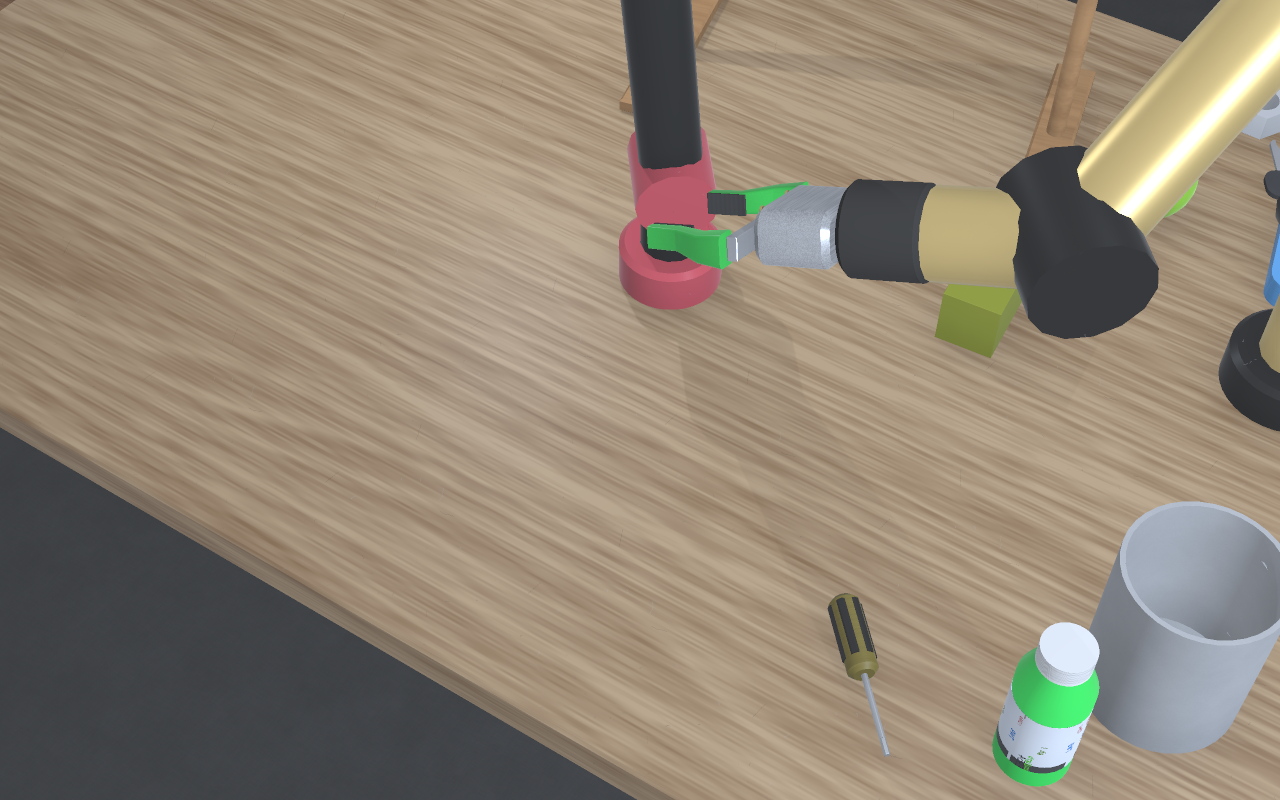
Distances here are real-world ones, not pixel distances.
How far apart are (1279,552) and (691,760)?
333mm

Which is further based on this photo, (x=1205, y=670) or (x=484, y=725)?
(x=484, y=725)

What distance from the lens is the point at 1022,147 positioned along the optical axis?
1.28m

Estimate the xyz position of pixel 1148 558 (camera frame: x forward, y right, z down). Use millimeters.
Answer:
(962, 283, 88)

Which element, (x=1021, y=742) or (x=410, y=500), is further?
(x=410, y=500)

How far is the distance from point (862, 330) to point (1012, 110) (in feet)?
0.85

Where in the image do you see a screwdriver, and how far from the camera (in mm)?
(856, 649), 977 mm

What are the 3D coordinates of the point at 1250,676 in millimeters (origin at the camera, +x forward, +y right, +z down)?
(910, 321, 145)

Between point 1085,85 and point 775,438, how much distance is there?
0.42m

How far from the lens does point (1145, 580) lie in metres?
0.98

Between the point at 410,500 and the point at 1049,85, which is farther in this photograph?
the point at 1049,85

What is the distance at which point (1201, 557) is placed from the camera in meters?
0.96

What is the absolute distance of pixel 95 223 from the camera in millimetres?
1222

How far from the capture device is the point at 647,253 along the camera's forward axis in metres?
1.16

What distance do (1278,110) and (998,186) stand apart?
1.709 feet

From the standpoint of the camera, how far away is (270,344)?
45.25 inches

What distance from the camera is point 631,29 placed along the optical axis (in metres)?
1.01

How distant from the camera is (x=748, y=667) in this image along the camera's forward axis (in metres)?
0.99
